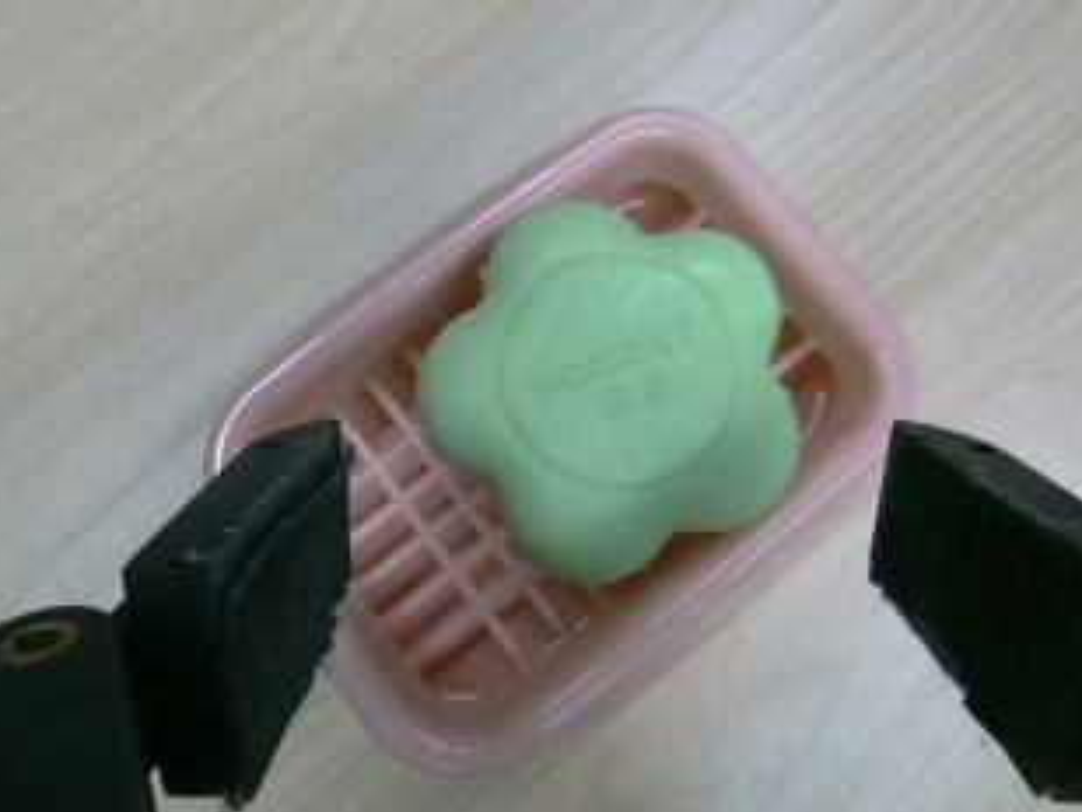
The breadth of the green flower-shaped soap bar is about 6.2cm.
